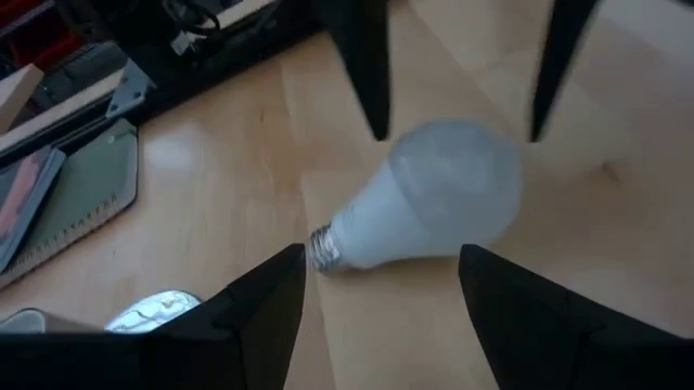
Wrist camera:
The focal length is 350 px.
Query: Tell me how much farther the gripper must advance to line up with the white lightbulb at 435,211.
Result: 4.0 cm
Query: Would you need to slide right to line up with the white lightbulb at 435,211? (yes/no)
Result: Yes
